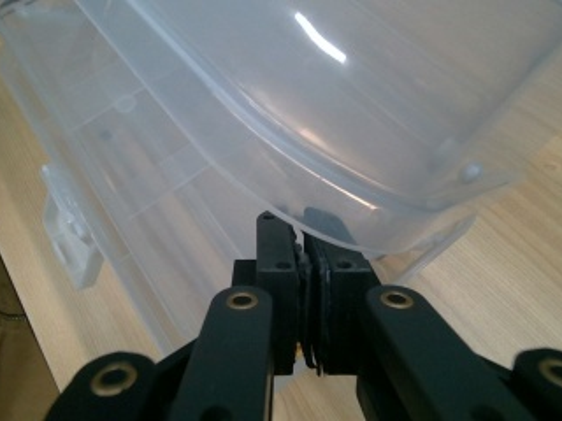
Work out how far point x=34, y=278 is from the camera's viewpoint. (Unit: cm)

30

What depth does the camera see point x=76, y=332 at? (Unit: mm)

283

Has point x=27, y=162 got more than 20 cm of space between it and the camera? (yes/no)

Yes.

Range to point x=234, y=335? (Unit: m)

0.06

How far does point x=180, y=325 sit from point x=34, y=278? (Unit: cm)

13

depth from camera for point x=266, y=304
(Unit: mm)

69

